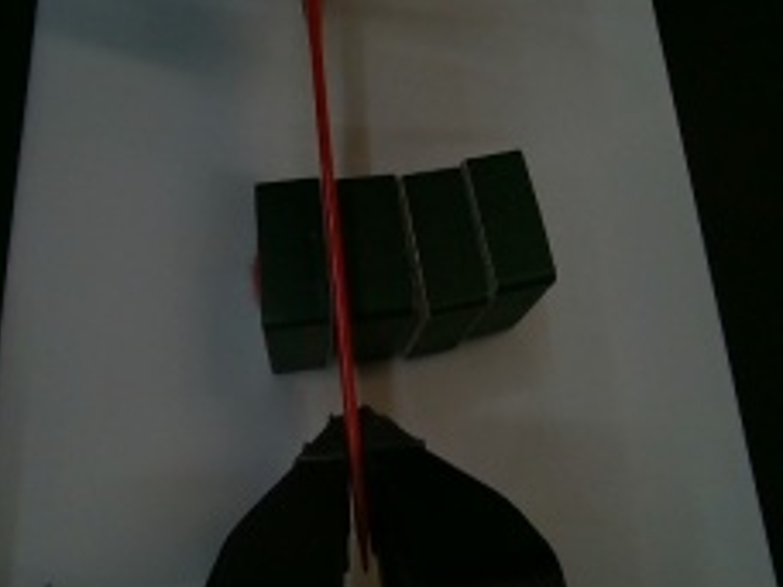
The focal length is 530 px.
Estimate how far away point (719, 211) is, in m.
0.199
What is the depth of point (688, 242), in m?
0.194
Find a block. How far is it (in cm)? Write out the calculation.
Position in the image: (451, 283)
Edges: (415, 262), (483, 261)
Apparent size = √((483 − 415)² + (262 − 261)²) = 68 px
True size ≈ 1.9 cm
Distance from the camera = focal length × true size ÷ apparent size = 530 × 1.9 ÷ 68 = 14.8 cm
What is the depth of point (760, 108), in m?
0.214
